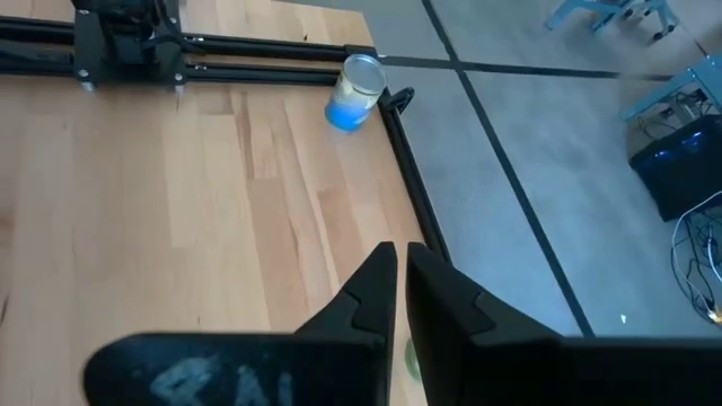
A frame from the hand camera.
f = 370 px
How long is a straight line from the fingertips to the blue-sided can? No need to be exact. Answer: ~17 inches.
